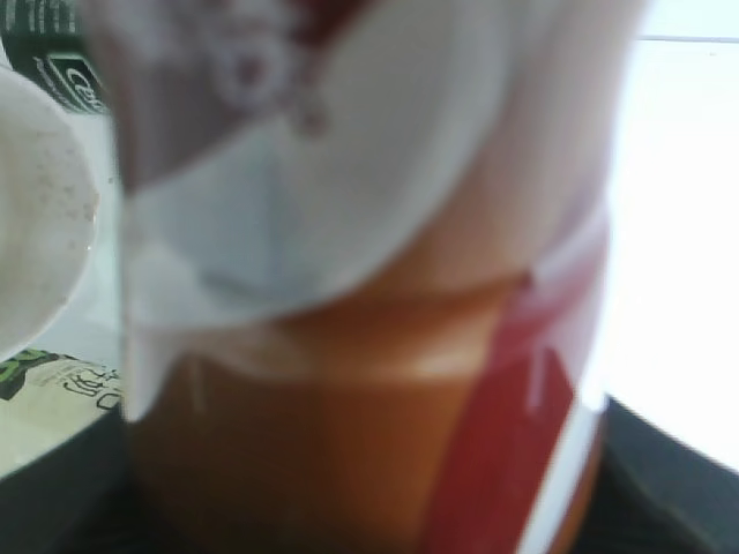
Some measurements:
Which lies at a shorter distance from the camera: the spot at (658, 390) or the spot at (23, 336)?
The spot at (23, 336).
Which lies at a shorter distance from the camera: the spot at (674, 513) or the spot at (626, 260)?
The spot at (674, 513).
Which lies at a shorter distance from the camera: the spot at (695, 32) or the spot at (73, 506)?
The spot at (73, 506).
What distance is the spot at (672, 522) from the camera at?
Roughly 6.2 cm.
